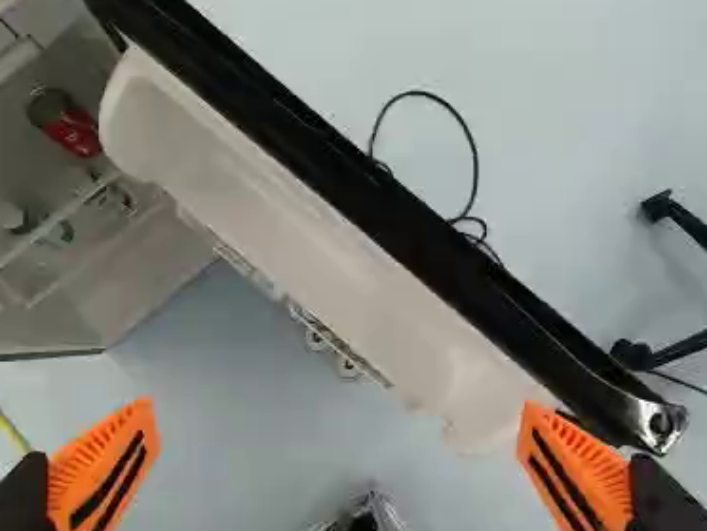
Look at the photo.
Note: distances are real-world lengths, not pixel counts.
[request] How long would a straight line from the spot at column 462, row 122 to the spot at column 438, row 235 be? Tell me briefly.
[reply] Around 97.2 centimeters, point to point.
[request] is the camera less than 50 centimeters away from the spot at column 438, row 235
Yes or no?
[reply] Yes.
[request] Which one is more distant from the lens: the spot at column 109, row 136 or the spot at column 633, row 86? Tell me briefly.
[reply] Farther: the spot at column 633, row 86
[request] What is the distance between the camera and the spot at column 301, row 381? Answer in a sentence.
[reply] Its depth is about 102.7 centimeters.
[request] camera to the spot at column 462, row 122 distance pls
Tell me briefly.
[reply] Roughly 116.5 centimeters from the viewpoint.
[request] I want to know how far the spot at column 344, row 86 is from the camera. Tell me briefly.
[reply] Around 115.7 centimeters.
